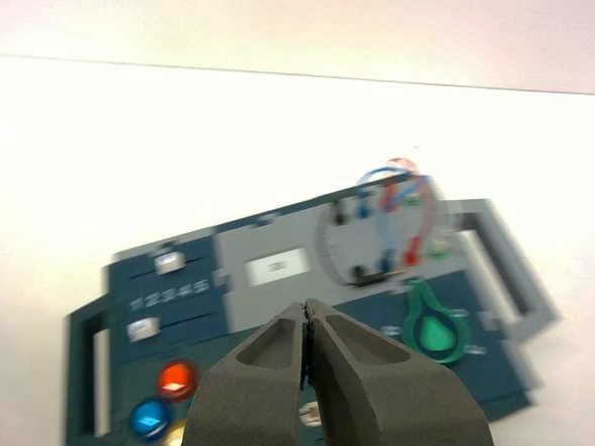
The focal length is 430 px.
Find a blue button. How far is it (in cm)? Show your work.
Position in the image: (150, 414)
Endpoints: (137, 433), (165, 405)
Apparent span = sqrt((165 - 137)^2 + (433 - 405)^2) = 40 px
Real span ≈ 2.9 cm
Depth = focal length * real span / apparent span = 430 * 2.9 / 40 = 31.2 cm
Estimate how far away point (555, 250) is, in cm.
43.0
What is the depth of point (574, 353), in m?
0.380
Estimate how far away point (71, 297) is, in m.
0.496
